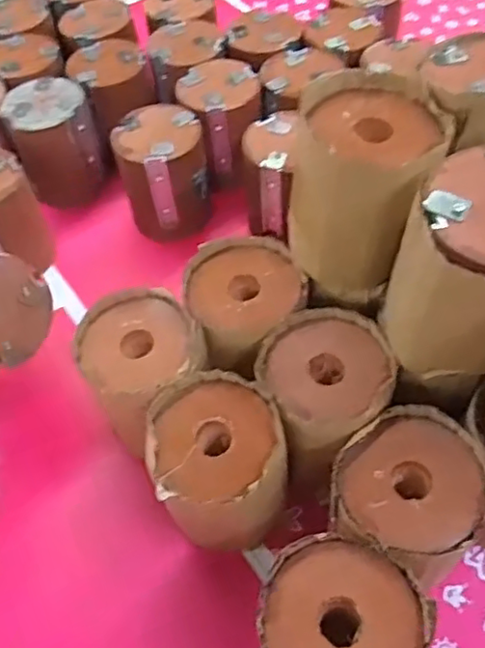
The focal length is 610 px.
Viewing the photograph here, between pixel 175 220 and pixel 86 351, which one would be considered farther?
pixel 175 220

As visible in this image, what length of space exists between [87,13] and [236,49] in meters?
0.174

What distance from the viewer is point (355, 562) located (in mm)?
320

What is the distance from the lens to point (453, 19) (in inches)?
29.87

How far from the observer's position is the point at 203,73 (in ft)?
1.873

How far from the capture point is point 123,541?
450mm

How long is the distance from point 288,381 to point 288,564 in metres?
0.113

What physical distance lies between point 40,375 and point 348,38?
427 mm

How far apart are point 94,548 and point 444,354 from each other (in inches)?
11.10

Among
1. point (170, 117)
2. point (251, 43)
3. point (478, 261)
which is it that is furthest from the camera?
point (251, 43)

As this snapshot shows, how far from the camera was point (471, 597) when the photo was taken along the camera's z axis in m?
0.399

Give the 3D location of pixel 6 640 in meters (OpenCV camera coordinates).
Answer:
(-0.152, 0.204, 0.388)

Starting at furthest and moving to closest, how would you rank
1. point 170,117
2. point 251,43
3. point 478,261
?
1. point 251,43
2. point 170,117
3. point 478,261

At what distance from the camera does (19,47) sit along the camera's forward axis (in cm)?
61.0

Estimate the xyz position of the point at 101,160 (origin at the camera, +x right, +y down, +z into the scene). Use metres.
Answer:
(-0.143, -0.165, 0.618)

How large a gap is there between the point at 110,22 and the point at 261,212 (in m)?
0.278

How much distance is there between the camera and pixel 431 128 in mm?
364

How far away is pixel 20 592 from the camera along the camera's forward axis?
1.352 feet

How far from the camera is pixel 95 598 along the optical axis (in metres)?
0.421

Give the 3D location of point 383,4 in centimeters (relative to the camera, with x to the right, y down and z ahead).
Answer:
(14.4, -32.8, 63.2)

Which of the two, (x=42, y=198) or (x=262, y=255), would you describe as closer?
(x=262, y=255)

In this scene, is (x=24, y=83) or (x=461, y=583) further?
(x=24, y=83)

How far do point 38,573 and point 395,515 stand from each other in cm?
25.5
